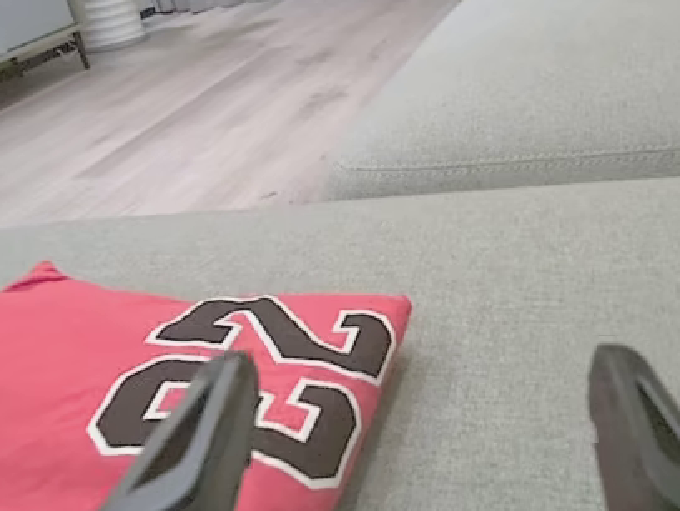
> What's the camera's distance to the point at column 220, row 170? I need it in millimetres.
About 1817mm
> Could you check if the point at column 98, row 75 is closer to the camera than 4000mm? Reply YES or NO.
YES
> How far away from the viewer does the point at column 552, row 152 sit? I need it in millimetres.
About 607mm
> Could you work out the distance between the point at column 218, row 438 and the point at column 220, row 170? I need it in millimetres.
About 1754mm
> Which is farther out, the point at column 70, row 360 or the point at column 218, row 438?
The point at column 70, row 360
